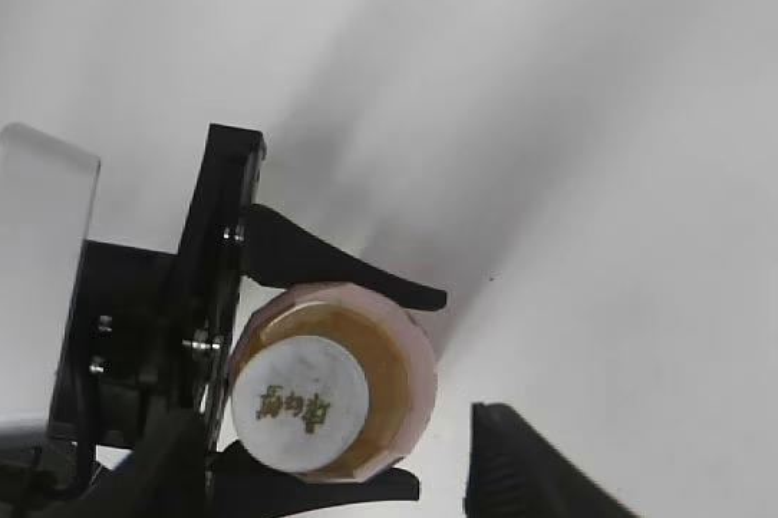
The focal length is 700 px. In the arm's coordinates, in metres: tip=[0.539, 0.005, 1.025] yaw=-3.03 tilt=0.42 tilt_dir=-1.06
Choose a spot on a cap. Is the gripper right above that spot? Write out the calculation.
Cap: pixel (302, 403)
Where the gripper would land: (364, 416)
Error right in the image ≈ -0.014 m
Error up in the image ≈ 0.004 m
Image right, in the arm's axes = (cos(yaw), sin(yaw)) = (cos(-3.03), sin(-3.03)) = (-0.994, -0.111)
Image up, in the arm's axes = (-sin(yaw), cos(yaw)) = (0.111, -0.994)
Move = error right · image right + error up · image up = -0.014 · (-0.994, -0.111) + 0.004 · (0.111, -0.994) = (0.014, -0.002) m
Goal = tip + move = (0.539, 0.005) + (0.014, -0.002) = (0.553, 0.003) m
Length of the move = √(0.014² + (-0.002)²) = 0.014 m
Lined up (within 0.02 m)? 0.014 < 0.02, so yes
